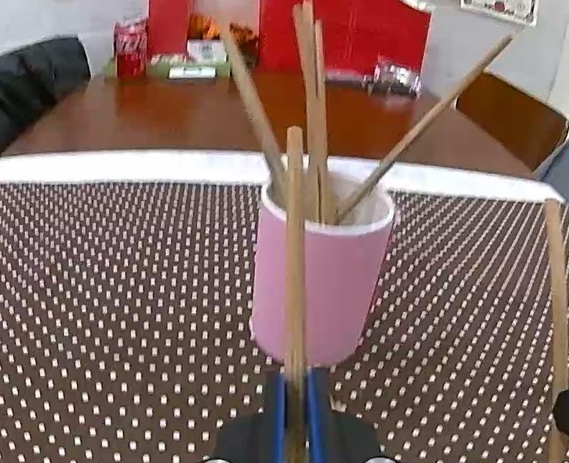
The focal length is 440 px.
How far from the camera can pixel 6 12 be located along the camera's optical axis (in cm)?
99.4

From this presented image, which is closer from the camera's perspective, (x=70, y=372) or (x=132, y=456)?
(x=132, y=456)

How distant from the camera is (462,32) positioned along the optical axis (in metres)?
1.17

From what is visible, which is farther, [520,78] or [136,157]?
[520,78]

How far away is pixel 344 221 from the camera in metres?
0.29

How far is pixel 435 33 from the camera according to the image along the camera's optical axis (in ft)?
3.86

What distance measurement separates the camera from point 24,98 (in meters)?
0.71

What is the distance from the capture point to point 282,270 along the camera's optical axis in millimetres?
250

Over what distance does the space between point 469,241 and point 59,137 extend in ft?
1.84

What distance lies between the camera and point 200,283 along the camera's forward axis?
34.1cm

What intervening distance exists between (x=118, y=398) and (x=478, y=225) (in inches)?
16.20

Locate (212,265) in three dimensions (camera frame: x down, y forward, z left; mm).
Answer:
(28, 361, 60)

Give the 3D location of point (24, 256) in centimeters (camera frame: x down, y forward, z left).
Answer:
(1.7, 34.4, 23.2)

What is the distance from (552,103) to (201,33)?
1206mm

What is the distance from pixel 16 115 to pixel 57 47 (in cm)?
25.6

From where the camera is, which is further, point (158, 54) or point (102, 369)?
point (158, 54)

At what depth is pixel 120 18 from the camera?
3.523ft

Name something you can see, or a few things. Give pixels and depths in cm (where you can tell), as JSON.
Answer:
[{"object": "table", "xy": [56, 310], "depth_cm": 29.5}, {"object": "wooden chopstick", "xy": [294, 251]}, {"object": "pink cup", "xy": [322, 281], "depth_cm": 24.5}]
